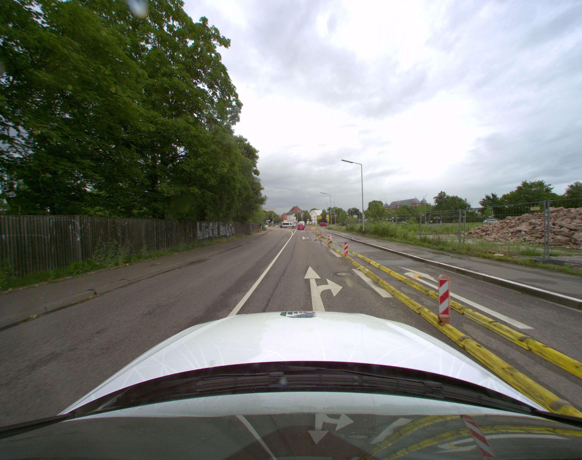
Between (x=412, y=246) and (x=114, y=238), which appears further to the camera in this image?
(x=412, y=246)

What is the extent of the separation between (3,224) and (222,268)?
5.75 meters

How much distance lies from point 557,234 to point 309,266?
44.2 feet

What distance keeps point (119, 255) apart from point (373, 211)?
130 feet

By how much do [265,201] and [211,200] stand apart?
12174 mm

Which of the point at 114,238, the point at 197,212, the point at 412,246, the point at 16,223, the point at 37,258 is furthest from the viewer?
the point at 197,212

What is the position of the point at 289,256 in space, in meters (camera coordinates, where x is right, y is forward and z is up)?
(-0.25, 10.08, -1.26)

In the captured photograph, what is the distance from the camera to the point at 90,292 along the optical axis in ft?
17.0

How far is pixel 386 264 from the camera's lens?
7.37 meters

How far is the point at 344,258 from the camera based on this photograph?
9543 millimetres

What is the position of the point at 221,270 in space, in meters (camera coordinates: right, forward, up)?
(-2.55, 7.50, -1.41)

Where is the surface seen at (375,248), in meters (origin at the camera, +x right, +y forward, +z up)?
(4.77, 12.89, -1.16)

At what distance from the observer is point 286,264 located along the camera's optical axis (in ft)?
26.4

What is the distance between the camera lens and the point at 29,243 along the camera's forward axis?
6316 millimetres

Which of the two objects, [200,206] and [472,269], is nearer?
[472,269]

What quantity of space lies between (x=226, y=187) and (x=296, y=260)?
7390 millimetres

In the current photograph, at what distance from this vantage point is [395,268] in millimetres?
6616

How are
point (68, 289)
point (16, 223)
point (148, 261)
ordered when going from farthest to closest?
point (148, 261)
point (16, 223)
point (68, 289)

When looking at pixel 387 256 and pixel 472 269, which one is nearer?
pixel 472 269

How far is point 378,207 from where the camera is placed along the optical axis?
136 feet

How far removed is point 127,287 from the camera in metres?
5.55

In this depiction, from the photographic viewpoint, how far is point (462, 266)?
681cm

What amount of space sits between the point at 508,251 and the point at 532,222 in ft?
28.7
